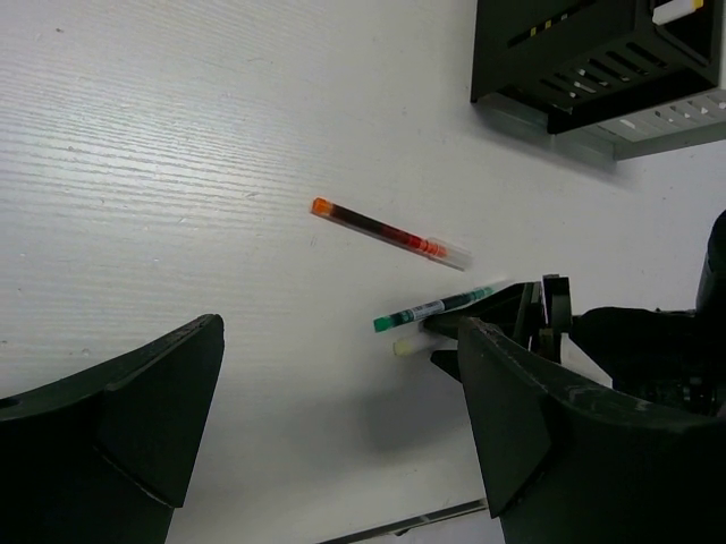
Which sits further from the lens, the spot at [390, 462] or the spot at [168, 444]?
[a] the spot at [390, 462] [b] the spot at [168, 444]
[a] the spot at [390, 462]
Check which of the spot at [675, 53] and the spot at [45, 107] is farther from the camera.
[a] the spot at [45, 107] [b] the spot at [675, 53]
[b] the spot at [675, 53]
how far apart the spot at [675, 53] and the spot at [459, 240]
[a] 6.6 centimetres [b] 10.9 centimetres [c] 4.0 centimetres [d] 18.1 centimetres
[d] 18.1 centimetres
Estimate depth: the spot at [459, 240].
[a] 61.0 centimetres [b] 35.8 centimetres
[b] 35.8 centimetres
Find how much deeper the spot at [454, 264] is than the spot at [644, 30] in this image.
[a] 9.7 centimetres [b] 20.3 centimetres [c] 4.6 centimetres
[a] 9.7 centimetres
